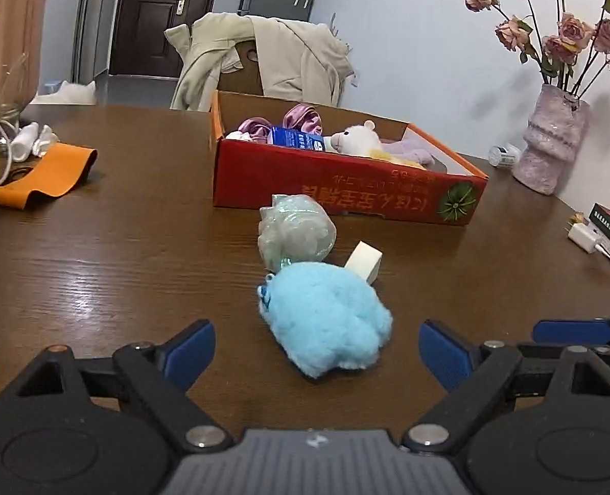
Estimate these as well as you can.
Work out how far the white wedge sponge at (365, 261) is from the camera's viewpoint. A rough figure will do. 0.29m.
the depth at the white stuffed toy at (359, 139)? A rough figure will do. 0.46m.
Please determine how far apart the fluffy blue plush at (328, 317) and the white wedge sponge at (365, 261) are. A rough figure will do. 0.08m.
Which of the two, the orange strap at (40, 177) or the brown tabletop at (91, 248), is further from the camera? The orange strap.
